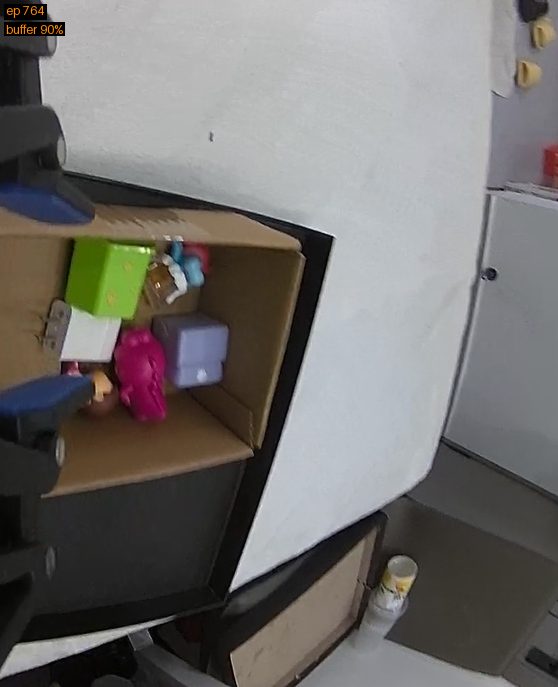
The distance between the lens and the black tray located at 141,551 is forty-eight centimetres.
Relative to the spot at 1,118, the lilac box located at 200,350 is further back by thirty centimetres.
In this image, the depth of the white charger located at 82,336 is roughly thirty-two centimetres.
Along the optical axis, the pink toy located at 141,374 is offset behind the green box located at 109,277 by five centimetres.
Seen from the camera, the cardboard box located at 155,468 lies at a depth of thirty-three centimetres.
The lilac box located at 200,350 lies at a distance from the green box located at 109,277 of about ten centimetres.
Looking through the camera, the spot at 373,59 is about forty-eight centimetres away.
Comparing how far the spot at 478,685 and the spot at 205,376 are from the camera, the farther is the spot at 478,685.
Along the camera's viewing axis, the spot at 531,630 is eighty-eight centimetres out.
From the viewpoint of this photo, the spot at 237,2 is thirty-five centimetres away.
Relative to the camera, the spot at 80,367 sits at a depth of thirty-five centimetres.
